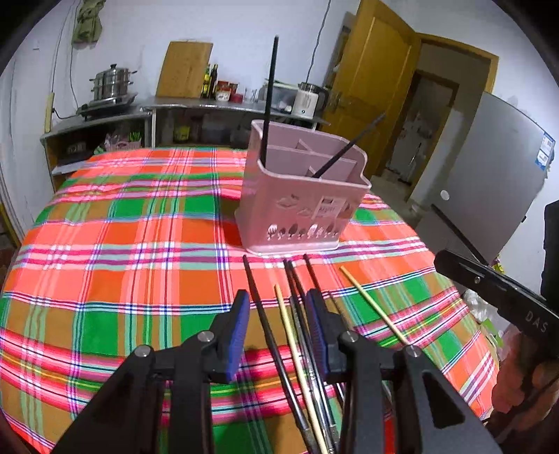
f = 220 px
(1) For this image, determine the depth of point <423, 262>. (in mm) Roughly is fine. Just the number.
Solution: 333
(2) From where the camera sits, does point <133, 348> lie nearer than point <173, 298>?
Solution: yep
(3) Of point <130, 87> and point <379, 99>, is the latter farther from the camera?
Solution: yep
